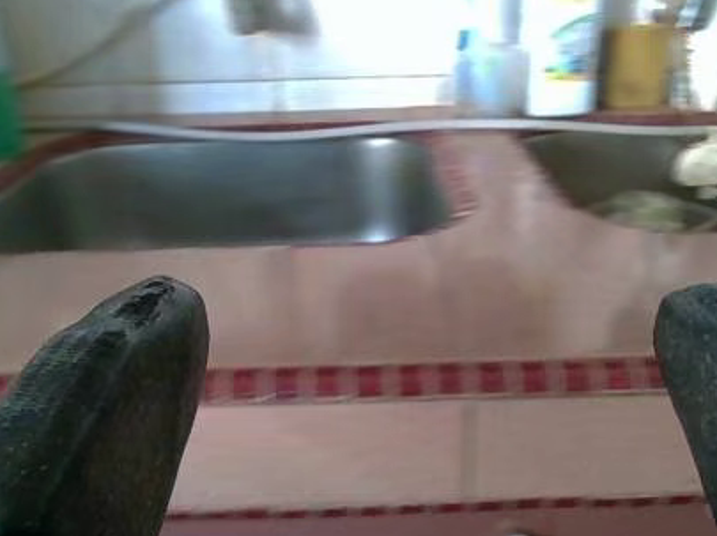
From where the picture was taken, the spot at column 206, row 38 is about 80.5 centimetres away.
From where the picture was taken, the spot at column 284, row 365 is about 34.0 centimetres away.
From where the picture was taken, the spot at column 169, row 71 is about 81.9 centimetres away.
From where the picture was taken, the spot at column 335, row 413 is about 32.8 centimetres away.
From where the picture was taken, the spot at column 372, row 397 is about 32.5 centimetres away.
